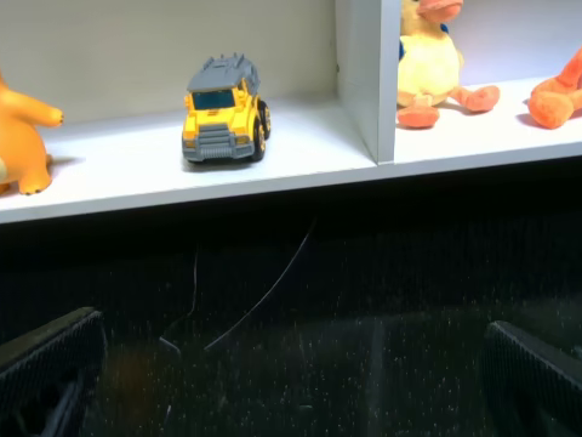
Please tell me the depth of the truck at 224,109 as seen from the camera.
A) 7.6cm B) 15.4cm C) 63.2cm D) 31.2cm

D) 31.2cm

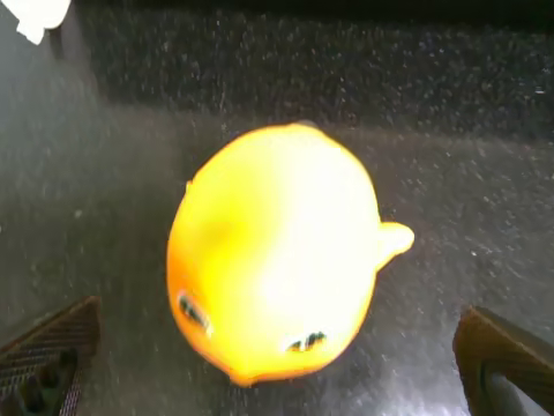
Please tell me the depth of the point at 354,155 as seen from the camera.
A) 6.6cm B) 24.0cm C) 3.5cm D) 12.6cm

B) 24.0cm

